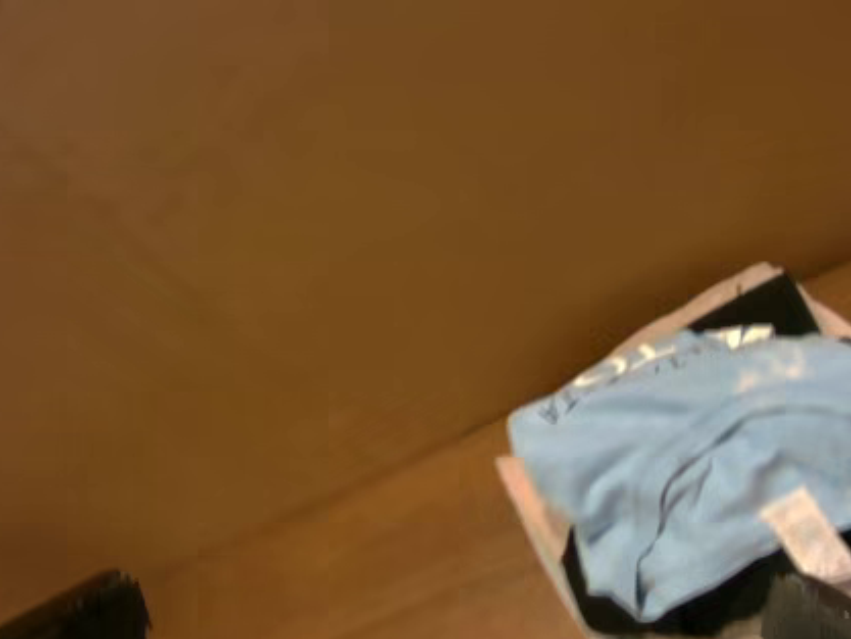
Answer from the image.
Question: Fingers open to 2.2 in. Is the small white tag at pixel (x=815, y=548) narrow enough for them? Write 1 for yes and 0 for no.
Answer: 1

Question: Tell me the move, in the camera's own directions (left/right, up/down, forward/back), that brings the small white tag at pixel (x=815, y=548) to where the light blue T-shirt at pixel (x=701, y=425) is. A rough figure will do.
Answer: 2 in left / 3 in up / 1 in forward.

